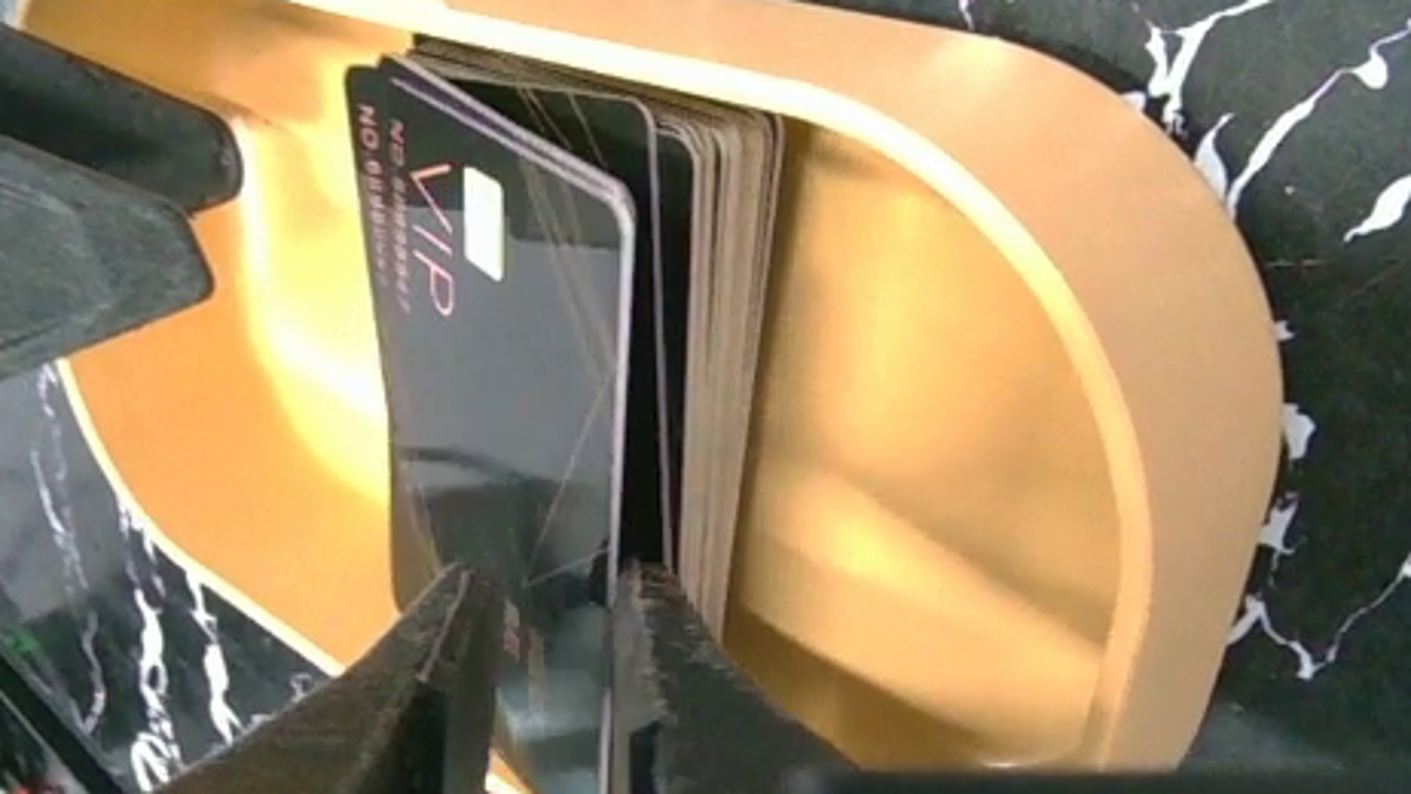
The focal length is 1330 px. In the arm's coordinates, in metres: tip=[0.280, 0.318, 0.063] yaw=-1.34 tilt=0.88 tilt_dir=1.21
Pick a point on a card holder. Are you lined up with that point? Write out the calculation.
Card holder: pixel (1015, 426)
Where the gripper would land if lowered straight down: (611, 555)
Offset right in the picture ≈ 0.034 m
Offset up in the picture ≈ 0.018 m
Picture right, in the arm's axes = (cos(yaw), sin(yaw)) = (cos(-1.34), sin(-1.34)) = (0.229, -0.973)
Picture up, in the arm's axes = (-sin(yaw), cos(yaw)) = (0.973, 0.229)
Move = offset right × picture right + offset up × picture up = 0.034 × (0.229, -0.973) + 0.018 × (0.973, 0.229) = (0.025, -0.029) m
Goal = tip + move = (0.280, 0.318) + (0.025, -0.029) = (0.305, 0.289) m
Length of the move = √(0.025² + (-0.029)²) = 0.038 m
Lined up (within 0.02 m)? 0.038 ≥ 0.02, so no
